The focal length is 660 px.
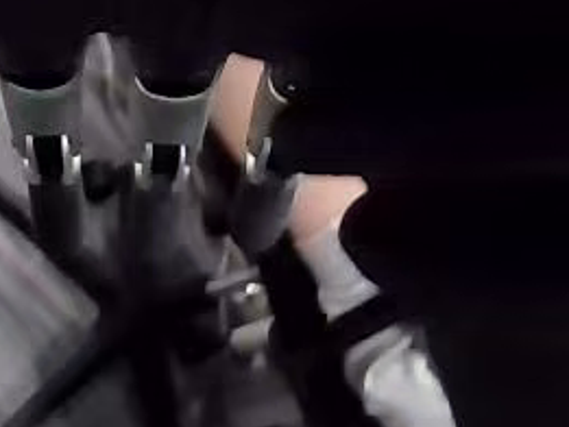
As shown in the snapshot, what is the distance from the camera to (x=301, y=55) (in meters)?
0.065

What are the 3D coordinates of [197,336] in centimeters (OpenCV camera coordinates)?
(-12.0, 16.8, 88.4)

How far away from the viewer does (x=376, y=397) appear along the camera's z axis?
645 mm

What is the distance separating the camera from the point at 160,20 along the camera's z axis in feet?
0.234

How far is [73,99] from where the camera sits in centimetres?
14.1

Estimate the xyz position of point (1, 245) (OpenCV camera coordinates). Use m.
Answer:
(-0.362, 0.037, 0.806)

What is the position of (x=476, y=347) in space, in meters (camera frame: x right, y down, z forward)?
(0.017, 0.012, 0.060)

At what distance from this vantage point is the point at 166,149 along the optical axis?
15.5cm

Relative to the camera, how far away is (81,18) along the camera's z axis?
0.243 ft

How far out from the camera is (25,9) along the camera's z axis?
72 mm

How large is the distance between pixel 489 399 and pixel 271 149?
0.073 meters

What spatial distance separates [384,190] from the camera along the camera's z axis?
68mm

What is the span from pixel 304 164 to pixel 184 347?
851mm

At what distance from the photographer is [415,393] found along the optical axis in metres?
0.621
